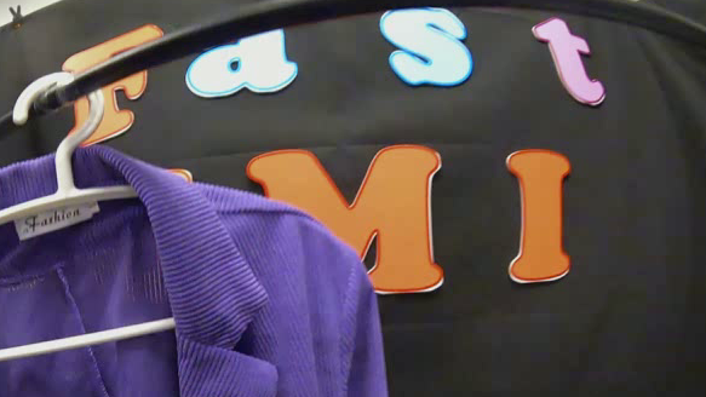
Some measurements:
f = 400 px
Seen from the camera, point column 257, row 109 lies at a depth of 78.3 cm.
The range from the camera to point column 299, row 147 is 77.4 cm.
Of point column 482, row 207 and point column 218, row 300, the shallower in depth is point column 218, row 300.
